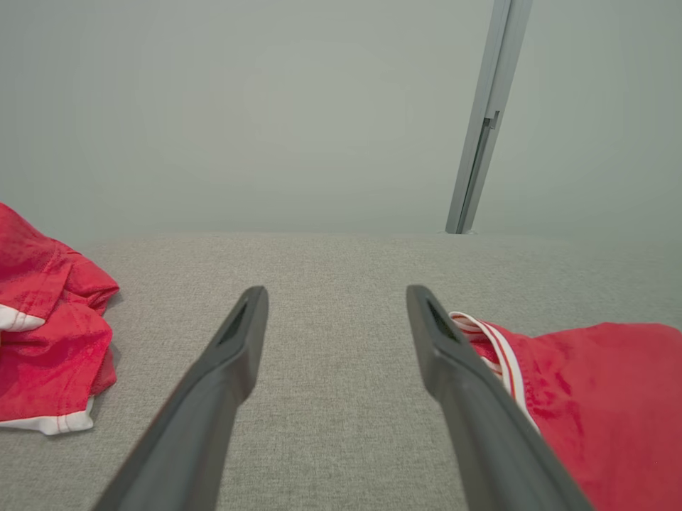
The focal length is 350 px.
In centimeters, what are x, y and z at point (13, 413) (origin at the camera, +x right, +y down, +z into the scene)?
(-19.9, 9.6, 20.0)

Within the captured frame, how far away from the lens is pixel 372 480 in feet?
0.613

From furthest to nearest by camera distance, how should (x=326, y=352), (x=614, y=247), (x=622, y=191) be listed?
1. (x=622, y=191)
2. (x=614, y=247)
3. (x=326, y=352)

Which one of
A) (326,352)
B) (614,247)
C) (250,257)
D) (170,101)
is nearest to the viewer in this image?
(326,352)

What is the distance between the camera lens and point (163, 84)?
2.085 ft

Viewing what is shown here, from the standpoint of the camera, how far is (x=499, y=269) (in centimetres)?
39.1

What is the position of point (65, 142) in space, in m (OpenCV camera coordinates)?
(-0.528, -0.218, 0.669)

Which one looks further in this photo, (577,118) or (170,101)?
(577,118)

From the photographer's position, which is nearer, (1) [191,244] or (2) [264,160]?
(1) [191,244]

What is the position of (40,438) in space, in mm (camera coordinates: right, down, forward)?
(-183, 111, 201)

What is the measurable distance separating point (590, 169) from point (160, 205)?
936 millimetres

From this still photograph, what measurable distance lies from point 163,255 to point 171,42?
42.0 centimetres

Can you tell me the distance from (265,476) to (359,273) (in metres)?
0.224

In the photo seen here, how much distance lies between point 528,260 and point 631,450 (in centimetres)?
27.9

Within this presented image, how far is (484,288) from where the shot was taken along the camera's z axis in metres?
0.351

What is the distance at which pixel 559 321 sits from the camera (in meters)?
0.308

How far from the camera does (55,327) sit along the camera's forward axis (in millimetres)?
236

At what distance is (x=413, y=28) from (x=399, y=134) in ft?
0.587

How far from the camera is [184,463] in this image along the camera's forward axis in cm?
5.6

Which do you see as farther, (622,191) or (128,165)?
(622,191)

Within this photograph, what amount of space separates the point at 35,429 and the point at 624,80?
99.5cm

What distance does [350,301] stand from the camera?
32.6 cm

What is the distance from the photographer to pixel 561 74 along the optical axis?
670mm
